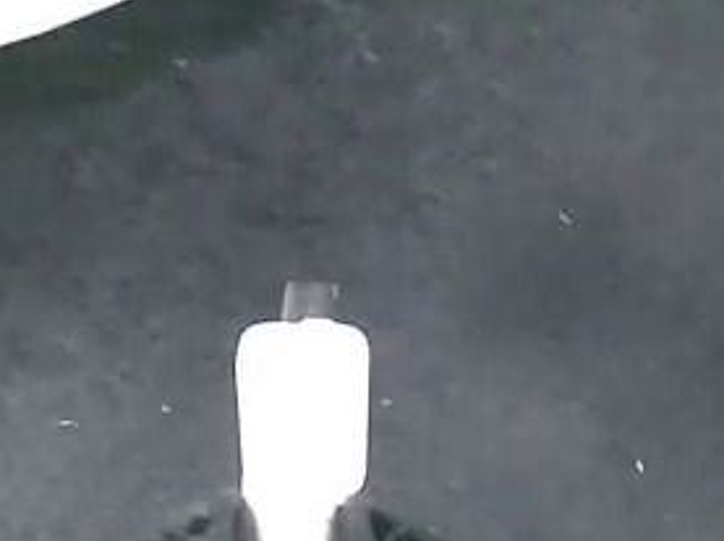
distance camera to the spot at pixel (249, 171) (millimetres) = 180
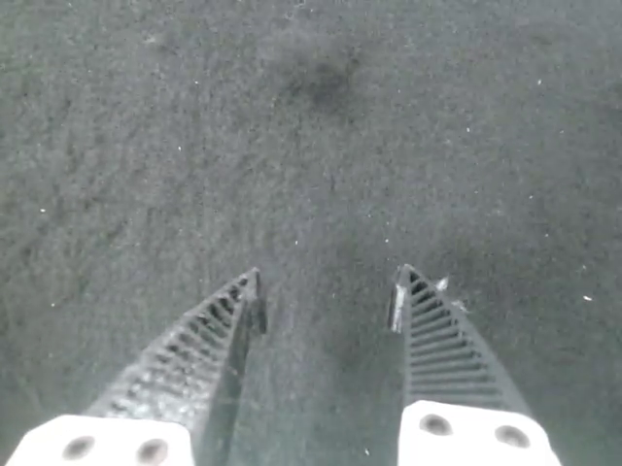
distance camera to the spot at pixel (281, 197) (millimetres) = 162
